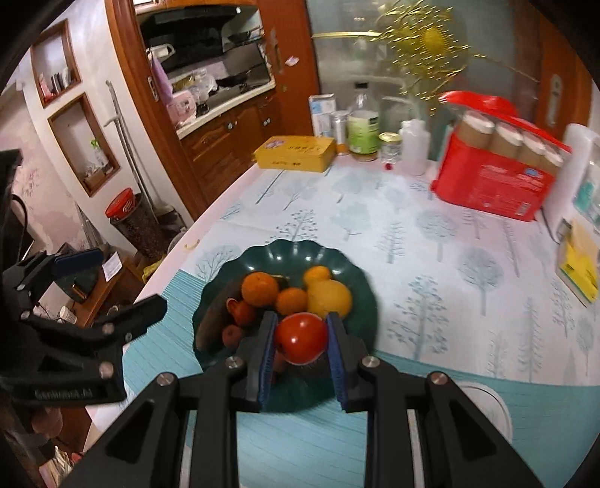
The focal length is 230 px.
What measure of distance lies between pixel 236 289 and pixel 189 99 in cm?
130.1

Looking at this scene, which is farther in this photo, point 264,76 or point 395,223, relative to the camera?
point 264,76

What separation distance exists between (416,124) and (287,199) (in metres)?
0.322

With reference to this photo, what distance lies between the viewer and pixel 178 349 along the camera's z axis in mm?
283

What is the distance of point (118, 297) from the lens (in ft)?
3.239

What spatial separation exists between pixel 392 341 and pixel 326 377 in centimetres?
10.1

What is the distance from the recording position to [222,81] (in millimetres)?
1349

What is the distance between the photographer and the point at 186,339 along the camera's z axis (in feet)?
0.957

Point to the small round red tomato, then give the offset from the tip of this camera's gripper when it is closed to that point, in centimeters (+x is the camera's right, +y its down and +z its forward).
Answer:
(300, 339), offset (-0.1, 0.2, -2.5)

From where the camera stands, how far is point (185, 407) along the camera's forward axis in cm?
6.4

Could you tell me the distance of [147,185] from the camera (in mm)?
1142

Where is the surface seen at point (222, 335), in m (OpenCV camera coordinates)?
(-0.096, 0.094, 0.260)

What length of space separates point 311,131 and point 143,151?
1025 millimetres

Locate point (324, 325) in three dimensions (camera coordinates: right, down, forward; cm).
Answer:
(1.2, 3.4, 11.3)

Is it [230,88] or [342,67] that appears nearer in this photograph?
[342,67]

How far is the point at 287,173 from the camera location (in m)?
0.514

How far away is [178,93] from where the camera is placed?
912 mm

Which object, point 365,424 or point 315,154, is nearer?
point 365,424

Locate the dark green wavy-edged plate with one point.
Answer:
[209, 359]

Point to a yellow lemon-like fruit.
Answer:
[330, 298]
